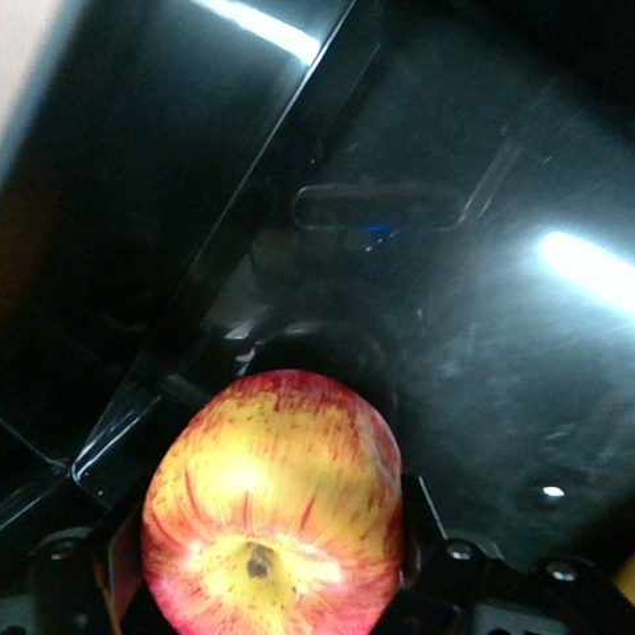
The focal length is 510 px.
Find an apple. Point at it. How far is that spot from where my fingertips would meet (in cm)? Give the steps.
Where the fingertips would meet: pixel (277, 517), depth ≈ 16.4 cm
Apple: pixel (271, 521), depth ≈ 11.8 cm
Forward = object depth - fingertip depth = 11.8 - 16.4 = -4.6 cm
Right of the fingertips ≈ 0.2 cm
Down from the fingertips ≈ -1.7 cm
Distance = sqrt(forward^2 + right^2 + down^2) = sqrt((-4.6)^2 + 0.2^2 + (-1.7)^2) = 4.9 cm
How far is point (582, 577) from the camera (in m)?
0.10
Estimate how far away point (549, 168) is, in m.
0.16
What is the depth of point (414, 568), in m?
0.12
